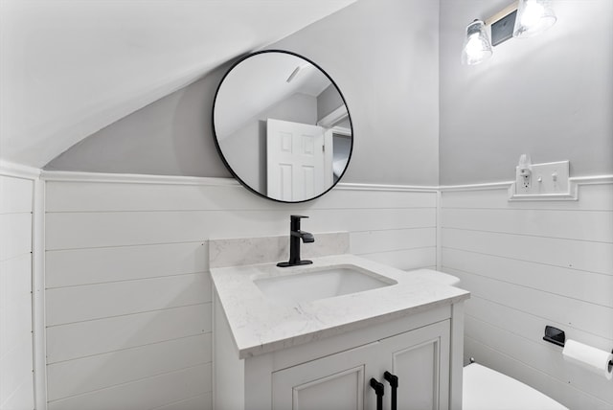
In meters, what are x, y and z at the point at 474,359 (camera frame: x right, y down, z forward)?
(0.86, 0.79, 1.32)

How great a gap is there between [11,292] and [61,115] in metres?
0.46

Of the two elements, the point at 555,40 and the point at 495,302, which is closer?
the point at 555,40

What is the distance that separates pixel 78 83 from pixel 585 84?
157 centimetres

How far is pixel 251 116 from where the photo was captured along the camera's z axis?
102cm

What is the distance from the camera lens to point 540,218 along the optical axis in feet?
3.50

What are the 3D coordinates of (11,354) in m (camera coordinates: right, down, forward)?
(-0.74, 0.38, 0.65)

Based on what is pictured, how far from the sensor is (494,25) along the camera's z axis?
4.02 feet

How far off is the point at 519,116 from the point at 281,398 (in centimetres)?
140

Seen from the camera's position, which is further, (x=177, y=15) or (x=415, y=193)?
(x=415, y=193)

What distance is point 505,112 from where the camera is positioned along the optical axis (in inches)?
46.8

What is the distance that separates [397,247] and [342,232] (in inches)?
14.7

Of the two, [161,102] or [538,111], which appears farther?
[538,111]

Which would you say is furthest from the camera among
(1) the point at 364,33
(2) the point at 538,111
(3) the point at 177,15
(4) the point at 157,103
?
(1) the point at 364,33

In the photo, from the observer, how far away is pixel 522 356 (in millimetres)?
1126

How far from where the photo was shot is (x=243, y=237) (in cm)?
103

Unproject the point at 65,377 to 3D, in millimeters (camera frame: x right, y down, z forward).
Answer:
(-741, 532, 795)

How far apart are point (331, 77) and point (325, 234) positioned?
73cm

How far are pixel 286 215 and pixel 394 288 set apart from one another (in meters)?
0.53

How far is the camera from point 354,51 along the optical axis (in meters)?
1.26

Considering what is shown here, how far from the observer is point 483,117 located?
1.29 metres

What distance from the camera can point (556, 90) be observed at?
3.34 ft

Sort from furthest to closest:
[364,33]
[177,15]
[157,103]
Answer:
[364,33]
[157,103]
[177,15]
